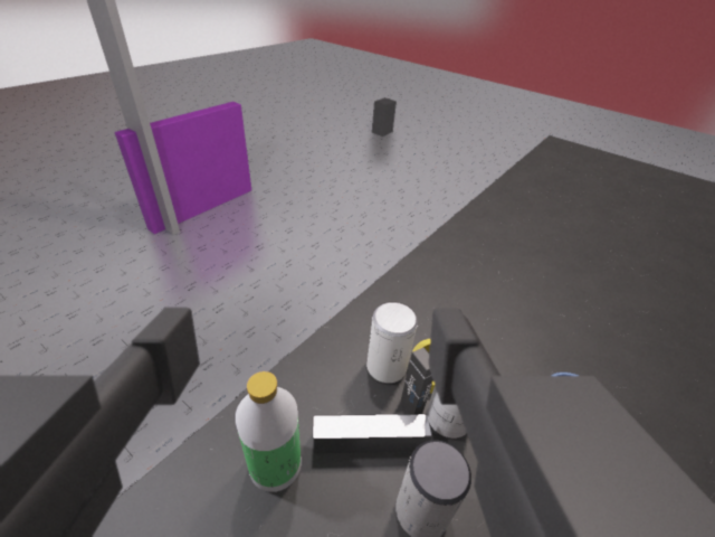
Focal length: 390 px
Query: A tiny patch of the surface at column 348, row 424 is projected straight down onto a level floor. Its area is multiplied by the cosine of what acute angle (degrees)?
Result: About 0°
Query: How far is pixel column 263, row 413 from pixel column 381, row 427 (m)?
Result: About 0.19 m
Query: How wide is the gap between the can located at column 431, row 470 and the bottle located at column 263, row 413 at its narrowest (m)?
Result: About 0.13 m
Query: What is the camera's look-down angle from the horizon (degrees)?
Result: About 40°
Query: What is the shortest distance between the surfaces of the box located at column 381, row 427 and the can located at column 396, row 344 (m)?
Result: About 0.08 m
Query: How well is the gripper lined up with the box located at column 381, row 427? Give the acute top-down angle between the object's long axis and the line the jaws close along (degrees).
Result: About 2°
